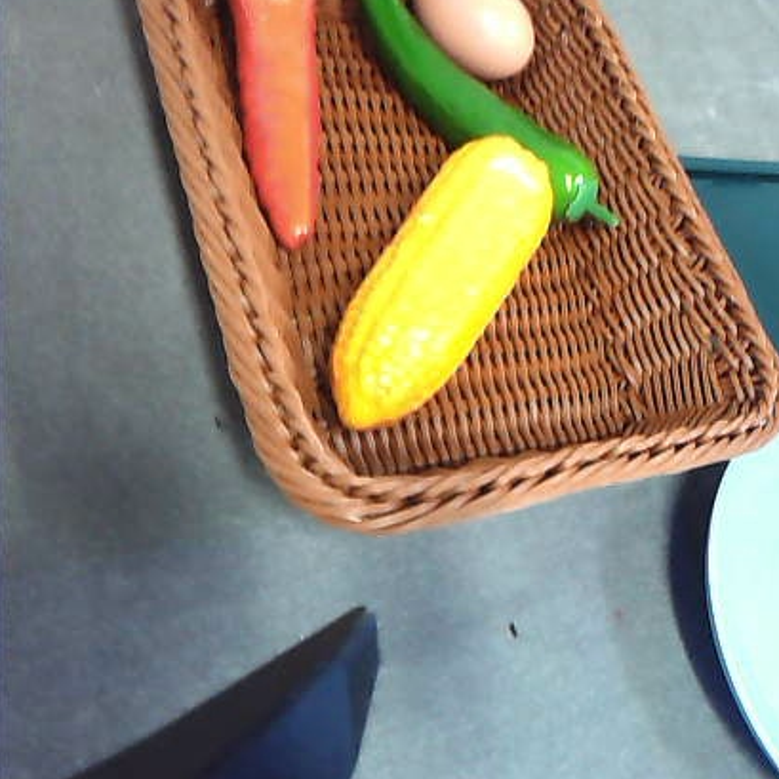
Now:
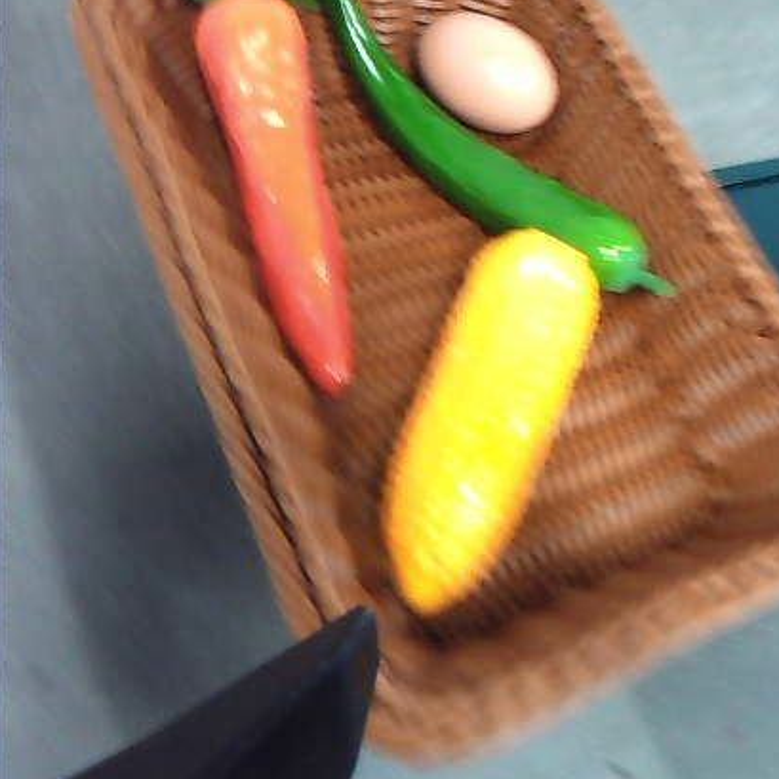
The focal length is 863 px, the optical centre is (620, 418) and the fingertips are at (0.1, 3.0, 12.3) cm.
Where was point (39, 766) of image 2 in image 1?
out of view
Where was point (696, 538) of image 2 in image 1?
[607, 437]
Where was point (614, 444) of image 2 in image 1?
[547, 351]
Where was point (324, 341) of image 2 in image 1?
[295, 201]
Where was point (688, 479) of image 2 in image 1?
[607, 389]
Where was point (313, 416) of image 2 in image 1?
[274, 264]
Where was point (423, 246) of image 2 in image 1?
[394, 152]
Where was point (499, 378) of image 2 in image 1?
[461, 243]
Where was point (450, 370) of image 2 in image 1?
[417, 232]
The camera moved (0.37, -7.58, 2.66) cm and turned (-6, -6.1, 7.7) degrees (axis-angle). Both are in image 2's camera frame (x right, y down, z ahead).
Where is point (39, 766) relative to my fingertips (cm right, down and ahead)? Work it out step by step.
In image 1: out of view, so can't triangulate
Estimated depth ≈ 25.7 cm
Right of the camera = (x - centre x) * depth / focal length = (39 - 620) * 25.7 / 863 = -17.3 cm
Down from the camera = (y - centre y) * depth / focal length = (766 - 418) * 25.7 / 863 = 10.4 cm
Offset = (right, down, depth) - fingertips = (-17.3, 10.4, 25.7) - (0.1, 3.0, 12.3) = (-17.4, 7.4, 13.4) cm
Would the fingertips close on that exact spot? no
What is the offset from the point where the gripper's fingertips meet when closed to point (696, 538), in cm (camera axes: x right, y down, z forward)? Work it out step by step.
In image 1: (607, 437)
Lens distortion: small
Corrected for the turn = (607, 437) rotated by (6, 6.1, -7.7) degrees = (696, 342)
Parallax in y = 342 - 538 = -196 px
Pixels from centre = 342 - 418 = -76 px
Depth = (focal length * move down - pixels from centre * move ahead) / parallax = (863 * (-7.58) - (-76) * 2.66) / (-196) = (-6541.54 - (-202.16)) / (-196) = -6339.38 / (-196) = 32.3 cm
Right of the camera = (x - centre x) * depth / focal length = (696 - 620) * 32.3 / 863 = 2.8 cm
Down from the camera = (y - centre y) * depth / focal length = (538 - 418) * 32.3 / 863 = 4.5 cm
Offset = (right, down, depth) - fingertips = (2.8, 4.5, 32.3) - (0.1, 3.0, 12.3) = (2.7, 1.5, 20.0) cm
Would the fingertips close on that exact spot? no
